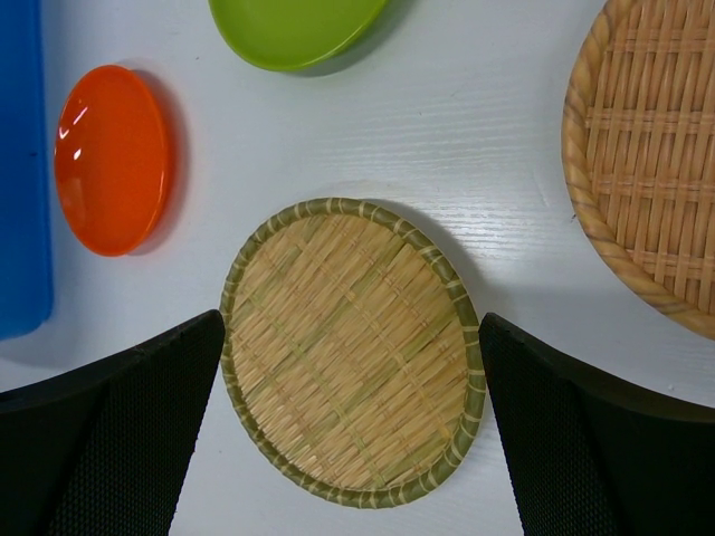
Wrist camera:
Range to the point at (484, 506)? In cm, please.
That's 23.3 cm.
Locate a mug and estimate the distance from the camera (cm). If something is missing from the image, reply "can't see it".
can't see it
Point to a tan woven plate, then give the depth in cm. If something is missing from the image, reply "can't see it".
(352, 414), 25.9 cm
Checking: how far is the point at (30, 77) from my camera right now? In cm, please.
Roughly 40.2 cm from the viewpoint.
